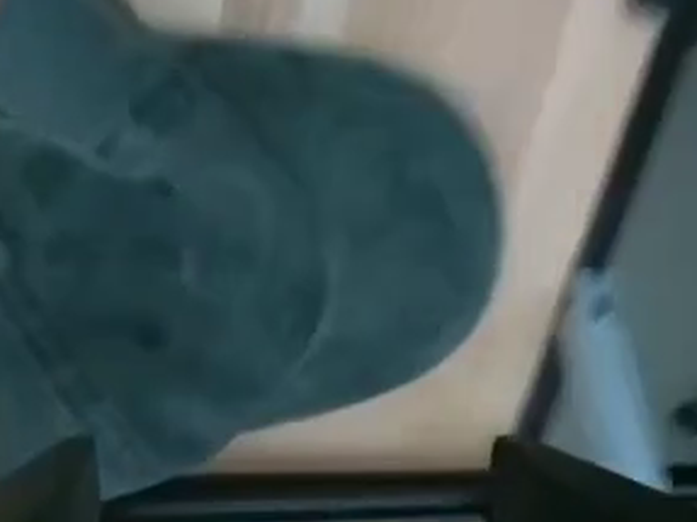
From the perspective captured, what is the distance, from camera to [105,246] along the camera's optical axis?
233 millimetres

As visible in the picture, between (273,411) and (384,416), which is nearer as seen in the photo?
(273,411)

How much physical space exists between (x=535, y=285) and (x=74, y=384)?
0.641 ft

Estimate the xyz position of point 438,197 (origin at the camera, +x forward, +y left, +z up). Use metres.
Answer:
(0.271, -0.028, 0.020)

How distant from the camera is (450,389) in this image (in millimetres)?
345

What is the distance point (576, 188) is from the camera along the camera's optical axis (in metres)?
0.333

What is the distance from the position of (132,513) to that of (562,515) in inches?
8.72

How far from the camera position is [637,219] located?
1.154 ft

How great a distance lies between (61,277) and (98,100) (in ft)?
0.207

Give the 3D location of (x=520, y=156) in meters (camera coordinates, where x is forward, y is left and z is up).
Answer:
(0.317, -0.063, 0.039)

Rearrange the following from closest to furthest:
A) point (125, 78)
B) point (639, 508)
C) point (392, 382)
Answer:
point (639, 508), point (125, 78), point (392, 382)

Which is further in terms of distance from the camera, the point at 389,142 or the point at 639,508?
the point at 389,142

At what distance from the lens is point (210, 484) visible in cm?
30.5

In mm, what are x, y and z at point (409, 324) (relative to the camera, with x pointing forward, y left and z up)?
(278, -20, -22)

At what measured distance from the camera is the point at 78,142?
0.675 feet

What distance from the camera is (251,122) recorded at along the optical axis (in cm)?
23.3

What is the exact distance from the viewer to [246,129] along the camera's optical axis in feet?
0.752

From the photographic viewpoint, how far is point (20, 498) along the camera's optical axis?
0.079 meters

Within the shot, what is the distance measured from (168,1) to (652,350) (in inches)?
10.61

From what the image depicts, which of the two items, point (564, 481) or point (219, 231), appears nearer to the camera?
point (564, 481)

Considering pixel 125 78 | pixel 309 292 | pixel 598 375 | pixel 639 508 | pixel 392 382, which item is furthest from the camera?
pixel 598 375

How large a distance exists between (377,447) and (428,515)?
0.119 ft

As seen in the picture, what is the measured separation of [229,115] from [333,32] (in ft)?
0.202
